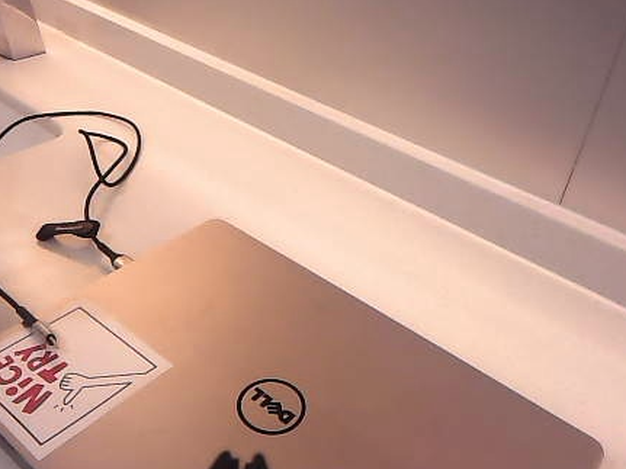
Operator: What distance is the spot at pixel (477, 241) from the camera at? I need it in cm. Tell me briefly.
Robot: The spot at pixel (477, 241) is at a depth of 57.9 centimetres.
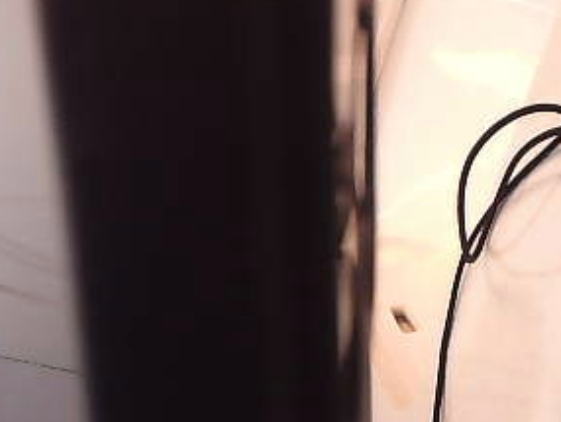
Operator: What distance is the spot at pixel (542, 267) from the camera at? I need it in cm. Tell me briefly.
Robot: The spot at pixel (542, 267) is at a depth of 38.5 centimetres.
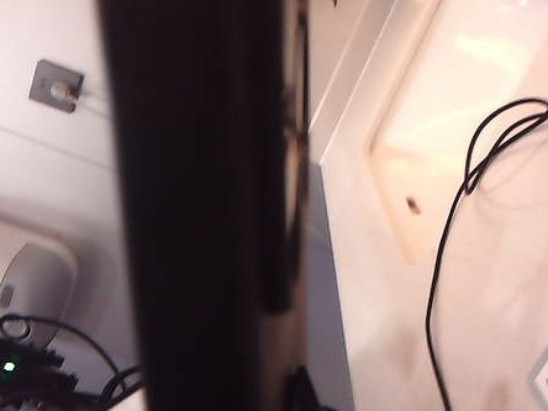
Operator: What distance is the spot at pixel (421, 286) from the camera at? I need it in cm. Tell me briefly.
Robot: The spot at pixel (421, 286) is at a depth of 48.4 centimetres.
